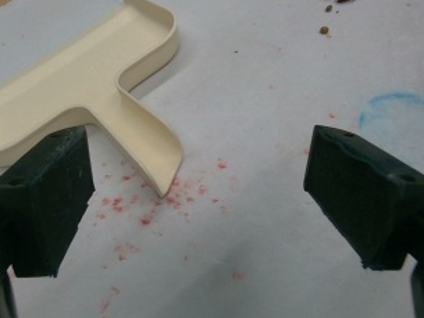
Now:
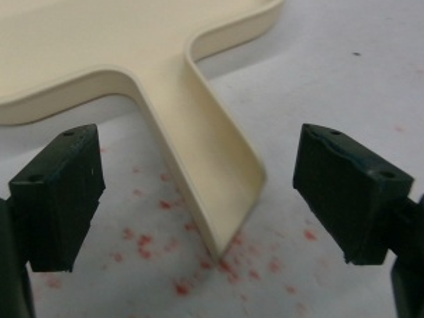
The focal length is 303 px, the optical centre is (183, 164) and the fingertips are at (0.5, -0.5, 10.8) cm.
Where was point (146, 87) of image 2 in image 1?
[99, 114]
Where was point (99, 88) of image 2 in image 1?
[69, 122]
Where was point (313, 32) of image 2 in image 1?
[205, 47]
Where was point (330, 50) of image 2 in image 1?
[218, 55]
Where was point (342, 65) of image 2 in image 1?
[228, 61]
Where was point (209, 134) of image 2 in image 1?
[147, 130]
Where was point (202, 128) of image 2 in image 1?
[142, 128]
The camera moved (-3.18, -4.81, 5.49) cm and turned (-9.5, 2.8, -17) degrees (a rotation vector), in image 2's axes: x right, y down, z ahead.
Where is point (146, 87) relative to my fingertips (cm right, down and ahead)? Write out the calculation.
In image 1: (99, 114)
Lens distortion: small
Without the rotation = (99, 114) rotated by (9.5, -2.8, 17) degrees = (106, 33)
Disparity in y = 33 − 87 = -54 px
Pixels from centre = 33 − 164 = -131 px
Depth = (focal length × move down − pixels from centre × move ahead) ÷ disparity = (303 × (-4.81) − (-131) × 5.49) ÷ (-54) = (-1457.43 − (-719.19)) ÷ (-54) = -738.24 ÷ (-54) = 13.7 cm
Right of the camera = (x − centre x) × depth ÷ focal length = (146 − 183) × 13.7 ÷ 303 = -1.7 cm
Down from the camera = (y − centre y) × depth ÷ focal length = (87 − 164) × 13.7 ÷ 303 = -3.5 cm
Offset = (right, down, depth) − fingertips = (-1.7, -3.5, 13.7) − (0.5, -0.5, 10.8) = (-2.2, -3.0, 2.9) cm
If I closed now, would that point be between the fingertips? no
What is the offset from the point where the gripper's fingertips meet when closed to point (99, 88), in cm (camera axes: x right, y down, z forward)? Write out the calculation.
In image 1: (69, 122)
Lens distortion: small
Without the rotation = (69, 122) rotated by (9.5, -2.8, 17) degrees = (72, 32)
Disparity in y = 32 − 88 = -56 px
Pixels from centre = 32 − 164 = -132 px
Depth = (focal length × move down − pixels from centre × move ahead) ÷ disparity = (303 × (-4.81) − (-132) × 5.49) ÷ (-56) = (-1457.43 − (-724.68)) ÷ (-56) = -732.75 ÷ (-56) = 13.1 cm
Right of the camera = (x − centre x) × depth ÷ focal length = (99 − 183) × 13.1 ÷ 303 = -3.6 cm
Down from the camera = (y − centre y) × depth ÷ focal length = (88 − 164) × 13.1 ÷ 303 = -3.3 cm
Offset = (right, down, depth) − fingertips = (-3.6, -3.3, 13.1) − (0.5, -0.5, 10.8) = (-4.1, -2.8, 2.3) cm
If I closed now, would that point be between the fingertips? no
